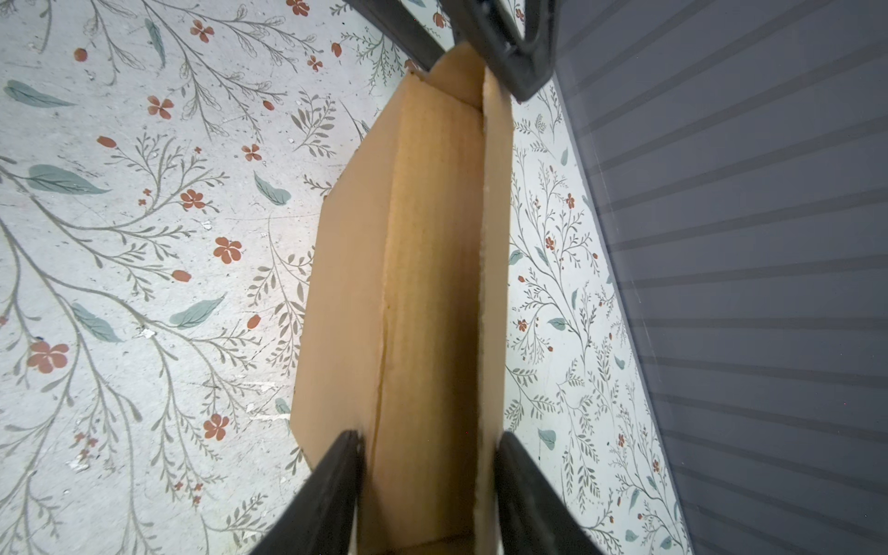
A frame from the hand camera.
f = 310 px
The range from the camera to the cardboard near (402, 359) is 10 centimeters.
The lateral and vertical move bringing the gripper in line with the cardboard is 1 centimeter left and 2 centimeters up.
